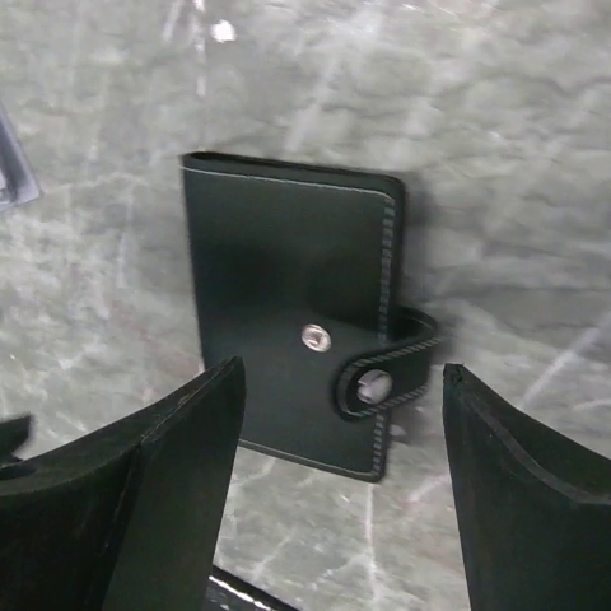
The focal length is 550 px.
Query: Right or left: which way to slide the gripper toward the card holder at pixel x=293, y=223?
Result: left
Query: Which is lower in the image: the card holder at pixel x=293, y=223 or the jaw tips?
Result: the jaw tips
